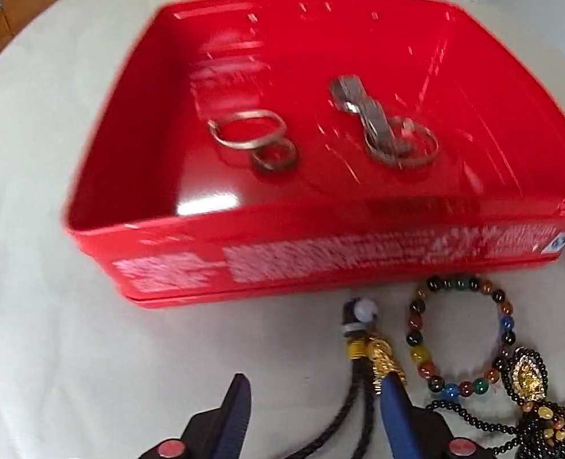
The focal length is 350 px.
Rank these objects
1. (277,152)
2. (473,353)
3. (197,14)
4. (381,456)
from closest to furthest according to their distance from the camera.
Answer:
(381,456)
(473,353)
(277,152)
(197,14)

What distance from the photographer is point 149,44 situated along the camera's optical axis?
210 millimetres

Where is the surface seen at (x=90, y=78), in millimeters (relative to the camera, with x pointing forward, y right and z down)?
(297, -195, -161)

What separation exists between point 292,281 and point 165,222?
0.066 metres

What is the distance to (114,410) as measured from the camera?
13.5 centimetres

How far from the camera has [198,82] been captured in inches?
10.66

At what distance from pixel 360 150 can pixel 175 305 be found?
0.479 feet

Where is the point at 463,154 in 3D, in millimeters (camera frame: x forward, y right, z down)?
(220, 124, -57)

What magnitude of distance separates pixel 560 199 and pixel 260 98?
0.209m

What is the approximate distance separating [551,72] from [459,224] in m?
0.415

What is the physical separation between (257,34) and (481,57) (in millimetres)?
183

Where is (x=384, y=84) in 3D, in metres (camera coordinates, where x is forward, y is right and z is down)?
(0.264, 0.080, -0.123)

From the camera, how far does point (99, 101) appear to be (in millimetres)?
268

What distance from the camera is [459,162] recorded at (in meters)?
0.215

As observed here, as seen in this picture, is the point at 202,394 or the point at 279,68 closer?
the point at 202,394

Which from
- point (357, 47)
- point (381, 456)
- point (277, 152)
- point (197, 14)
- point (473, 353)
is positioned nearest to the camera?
point (381, 456)

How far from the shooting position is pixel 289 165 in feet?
0.675

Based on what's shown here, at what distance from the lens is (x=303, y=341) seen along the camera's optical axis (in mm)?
152

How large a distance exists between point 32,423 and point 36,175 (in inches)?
7.15

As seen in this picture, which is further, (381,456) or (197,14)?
(197,14)

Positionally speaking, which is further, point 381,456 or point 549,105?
point 549,105

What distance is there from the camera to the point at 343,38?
0.276m

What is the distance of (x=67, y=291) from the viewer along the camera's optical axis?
0.170m
